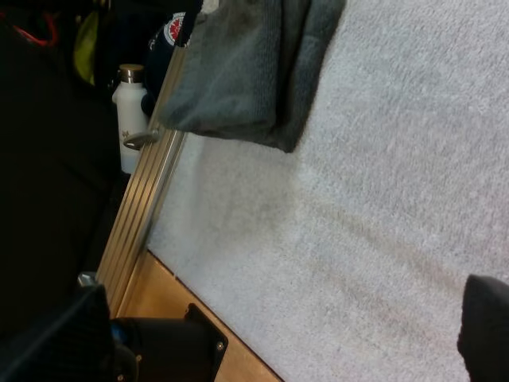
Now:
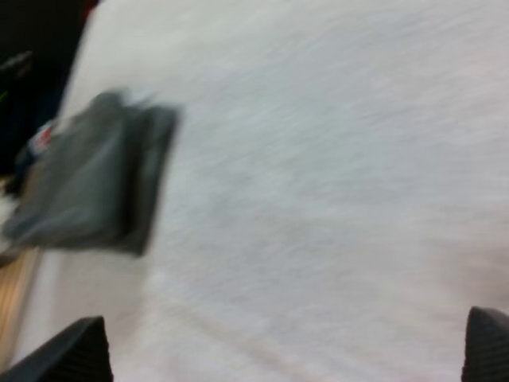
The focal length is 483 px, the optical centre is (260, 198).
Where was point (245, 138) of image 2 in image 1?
[433, 24]
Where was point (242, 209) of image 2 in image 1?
[419, 109]
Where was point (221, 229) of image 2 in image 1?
[389, 130]
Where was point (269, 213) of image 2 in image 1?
[455, 116]
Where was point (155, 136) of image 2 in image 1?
[320, 19]
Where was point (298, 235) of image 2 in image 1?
[493, 145]
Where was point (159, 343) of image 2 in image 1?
[305, 240]
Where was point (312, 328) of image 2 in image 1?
[496, 249]
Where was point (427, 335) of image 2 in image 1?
out of view
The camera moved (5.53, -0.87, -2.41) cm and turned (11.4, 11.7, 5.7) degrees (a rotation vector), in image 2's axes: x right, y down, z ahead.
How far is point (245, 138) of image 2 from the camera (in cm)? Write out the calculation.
Match in image 1: (433, 24)
Lens distortion: small
Corrected for the turn = (433, 24) rotated by (-11.4, -11.7, -5.7) degrees = (310, 122)
Parallax in x = 310 − 245 = 65 px
Pixels from centre = 310 − 260 = 50 px
Depth = (focal length × move right − pixels from centre × move ahead) ÷ parallax = (483 × 5.53 − 50 × (-2.41)) ÷ 65 = (2670.99 − (-120.5)) ÷ 65 = 2791.49 ÷ 65 = 42.9 cm
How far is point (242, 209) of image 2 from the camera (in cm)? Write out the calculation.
Match in image 1: (419, 109)
Lens distortion: small
Corrected for the turn = (419, 109) rotated by (-11.4, -11.7, -5.7) degrees = (309, 198)
Parallax in x = 309 − 242 = 67 px
Pixels from centre = 309 − 260 = 49 px
Depth = (focal length × move right − pixels from centre × move ahead) ÷ parallax = (483 × 5.53 − 49 × (-2.41)) ÷ 67 = (2670.99 − (-118.09)) ÷ 67 = 2789.08 ÷ 67 = 41.6 cm
